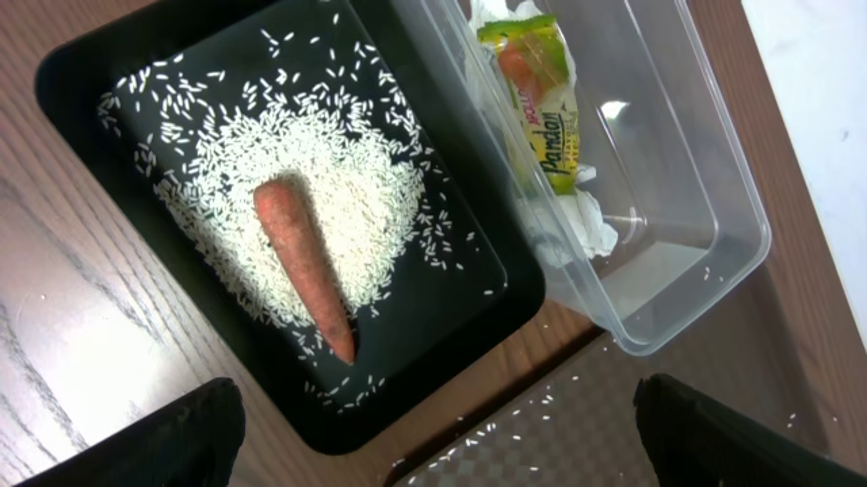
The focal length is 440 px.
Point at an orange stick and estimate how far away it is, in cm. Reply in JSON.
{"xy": [305, 264], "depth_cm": 26.8}
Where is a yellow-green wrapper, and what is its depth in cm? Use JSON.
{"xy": [550, 110], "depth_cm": 29.0}
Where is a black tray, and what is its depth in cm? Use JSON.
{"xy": [81, 81], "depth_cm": 23.8}
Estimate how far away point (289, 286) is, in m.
0.289
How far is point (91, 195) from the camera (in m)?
0.256
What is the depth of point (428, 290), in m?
0.318
